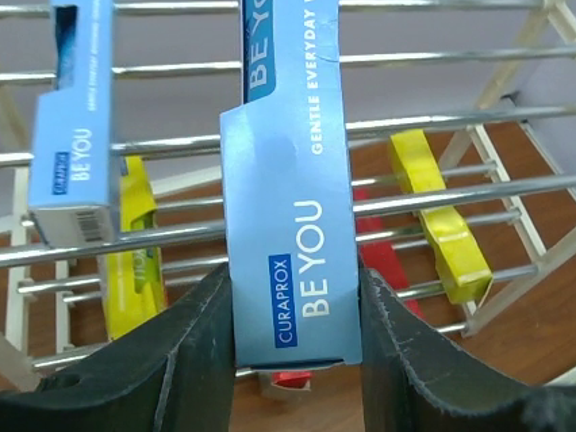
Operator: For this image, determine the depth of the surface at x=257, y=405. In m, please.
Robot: Approximately 0.570 metres
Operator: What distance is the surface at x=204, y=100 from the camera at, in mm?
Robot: Approximately 627 millimetres
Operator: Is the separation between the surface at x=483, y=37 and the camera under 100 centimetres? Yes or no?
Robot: Yes
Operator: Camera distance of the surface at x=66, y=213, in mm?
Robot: Approximately 228 millimetres
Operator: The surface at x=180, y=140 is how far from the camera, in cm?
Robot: Approximately 29.5 centimetres
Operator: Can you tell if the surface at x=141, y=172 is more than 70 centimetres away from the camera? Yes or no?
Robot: No
